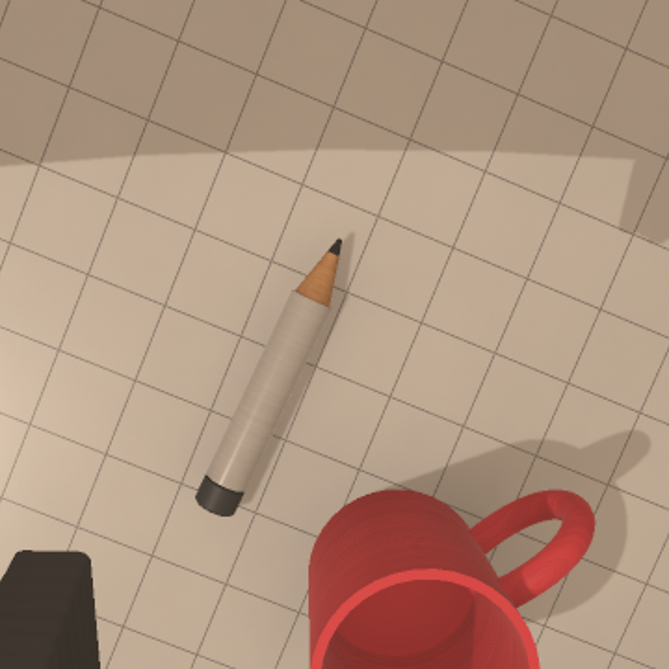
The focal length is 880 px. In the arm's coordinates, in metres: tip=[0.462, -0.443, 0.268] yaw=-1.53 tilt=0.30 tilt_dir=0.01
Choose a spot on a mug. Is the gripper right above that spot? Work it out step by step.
Mug: pixel (433, 610)
Going straight down, the gripper lands at: (331, 368)
Error right in the image ≈ 0.040 m
Error up in the image ≈ -0.089 m
Image right, in the arm's axes = (cos(yaw), sin(yaw)) = (cos(-1.53), sin(-1.53)) = (0.041, -0.999)
Image up, in the arm's axes = (-sin(yaw), cos(yaw)) = (0.999, 0.041)
Move = error right × image right + error up × image up = 0.040 × (0.041, -0.999) + (-0.089) × (0.999, 0.041) = (-0.087, -0.044) m
Goal = tip + move = (0.462, -0.443) + (-0.087, -0.044) = (0.375, -0.487) m
Length of the move = √((-0.087)² + (-0.044)²) = 0.097 m
Lined up (within 0.02 m)? 0.097 ≥ 0.02, so no
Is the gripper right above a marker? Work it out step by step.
Marker: pixel (270, 389)
Going straight down, the gripper lands at: (331, 368)
Error right in the image ≈ -0.021 m
Error up in the image ≈ -0.006 m
Image right, in the arm's axes = (cos(yaw), sin(yaw)) = (cos(-1.53), sin(-1.53)) = (0.041, -0.999)
Image up, in the arm's axes = (-sin(yaw), cos(yaw)) = (0.999, 0.041)
Move = error right × image right + error up × image up = -0.021 × (0.041, -0.999) + (-0.006) × (0.999, 0.041) = (-0.007, 0.021) m
Goal = tip + move = (0.462, -0.443) + (-0.007, 0.021) = (0.455, -0.422) m
Length of the move = √((-0.007)² + 0.021²) = 0.022 m
Lined up (within 0.02 m)? 0.022 ≥ 0.02, so no
